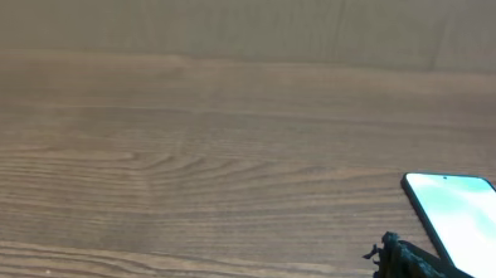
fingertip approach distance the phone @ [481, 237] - 164 millimetres
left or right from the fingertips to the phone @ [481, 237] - right
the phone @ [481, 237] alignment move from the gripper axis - 223 millimetres to the right, 148 millimetres down
